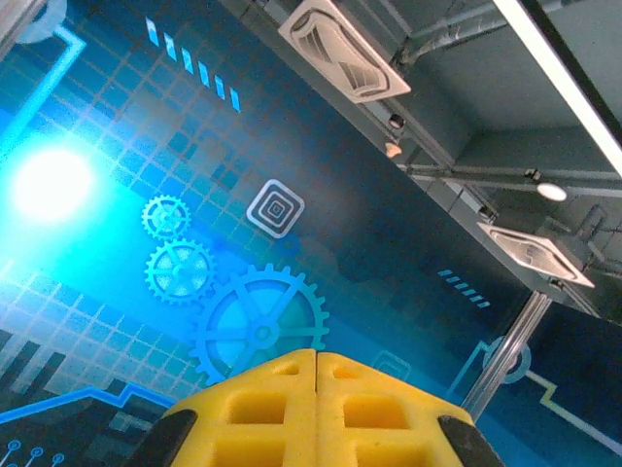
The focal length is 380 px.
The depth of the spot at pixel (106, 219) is 24.4 inches.
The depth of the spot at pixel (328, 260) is 30.7 inches.
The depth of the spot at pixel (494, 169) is 137.8 inches.
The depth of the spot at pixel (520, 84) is 112.1 inches.
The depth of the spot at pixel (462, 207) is 172.2 inches.
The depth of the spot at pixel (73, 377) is 25.4 inches.
